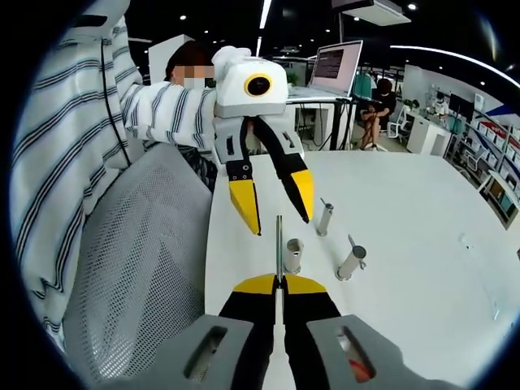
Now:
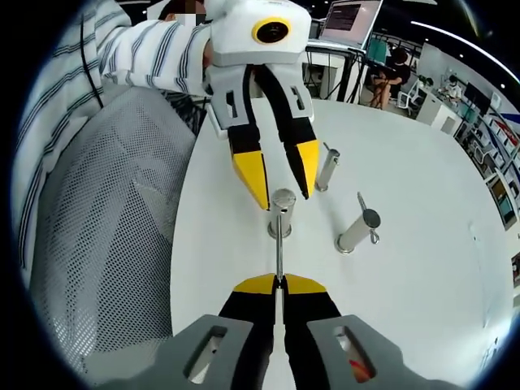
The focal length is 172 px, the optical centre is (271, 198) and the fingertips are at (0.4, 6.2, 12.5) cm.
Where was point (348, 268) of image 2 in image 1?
[348, 291]
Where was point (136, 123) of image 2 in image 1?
[162, 180]
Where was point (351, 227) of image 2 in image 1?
[346, 261]
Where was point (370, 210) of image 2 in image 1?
[357, 246]
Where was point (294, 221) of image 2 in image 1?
[302, 262]
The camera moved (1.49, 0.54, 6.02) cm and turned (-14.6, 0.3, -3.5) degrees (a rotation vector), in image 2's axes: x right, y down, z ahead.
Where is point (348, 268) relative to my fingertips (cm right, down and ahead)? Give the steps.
In image 1: (348, 291)
Lens distortion: too large to triangulate
Depth ≈ 16.6 cm
Right of the camera ≈ 8.5 cm
Down from the camera ≈ 7.7 cm
Offset = (right, down, depth) − fingertips = (8.5, 7.7, 16.6) − (0.4, 6.2, 12.5) = (8.1, 1.5, 4.1) cm
Would the fingertips close on that exact spot? no
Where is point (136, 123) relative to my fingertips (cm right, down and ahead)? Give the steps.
In image 1: (162, 180)
Lens distortion: too large to triangulate
Depth ≈ 17.4 cm
Right of the camera ≈ -19.6 cm
Down from the camera ≈ -11.0 cm
Offset = (right, down, depth) − fingertips = (-19.6, -11.0, 17.4) − (0.4, 6.2, 12.5) = (-20.0, -17.2, 4.9) cm
Would the fingertips close on that exact spot? no
